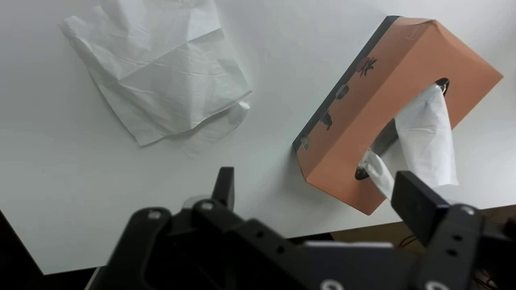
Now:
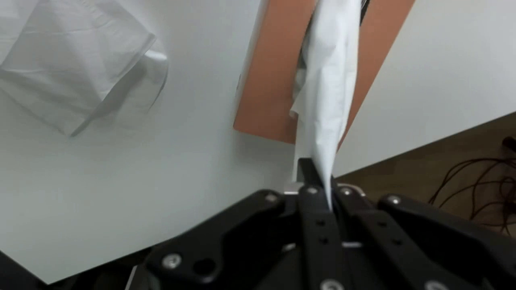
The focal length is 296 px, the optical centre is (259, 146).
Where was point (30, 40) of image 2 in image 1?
[154, 69]
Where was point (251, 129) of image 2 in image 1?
[318, 184]
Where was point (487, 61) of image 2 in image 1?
[474, 168]
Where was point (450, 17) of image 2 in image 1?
[458, 132]
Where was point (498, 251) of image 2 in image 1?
on the gripper
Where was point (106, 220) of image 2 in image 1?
hidden
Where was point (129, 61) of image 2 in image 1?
[225, 105]
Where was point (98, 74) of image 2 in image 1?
[197, 108]
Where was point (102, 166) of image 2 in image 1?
[155, 176]
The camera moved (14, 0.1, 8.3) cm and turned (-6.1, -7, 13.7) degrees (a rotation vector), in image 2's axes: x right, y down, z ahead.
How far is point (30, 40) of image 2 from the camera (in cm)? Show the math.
In image 1: (154, 69)
Lens distortion: small
With the camera's turn undone = (154, 69) rotated by (6.1, 7, -13.7) degrees = (172, 61)
Parallax in x = 172 - 30 = 142 px
Pixels from centre = 172 - 259 = -87 px
Depth = (focal length × move right - pixels from centre × move ahead) / parallax = (296 × 14 - (-87) × 8.3) / 142 = (4144 - (-722.1)) / 142 = 4866.1 / 142 = 34.3 cm
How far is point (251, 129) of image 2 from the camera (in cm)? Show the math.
In image 1: (318, 184)
Lens distortion: small
With the camera's turn undone = (318, 184) rotated by (6.1, 7, -13.7) degrees = (360, 133)
Parallax in x = 360 - 251 = 109 px
Pixels from centre = 360 - 259 = 101 px
Depth = (focal length × move right - pixels from centre × move ahead) / parallax = (296 × 14 - 101 × 8.3) / 109 = (4144 - 838.3) / 109 = 3305.7 / 109 = 30.3 cm
